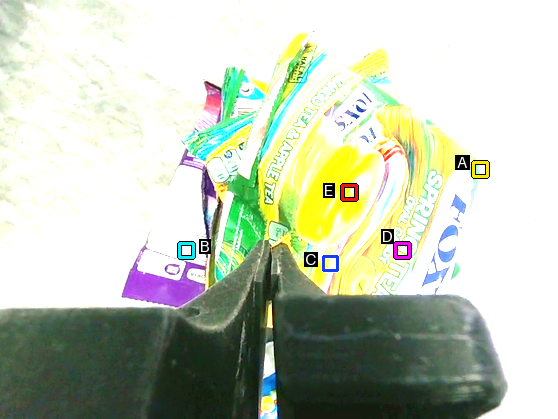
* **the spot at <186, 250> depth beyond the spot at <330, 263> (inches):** 3
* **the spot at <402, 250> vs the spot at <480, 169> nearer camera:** spot at <402, 250>
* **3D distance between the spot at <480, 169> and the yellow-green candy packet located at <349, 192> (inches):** 16
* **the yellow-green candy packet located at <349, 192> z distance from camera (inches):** 6
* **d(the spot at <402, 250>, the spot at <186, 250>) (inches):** 6
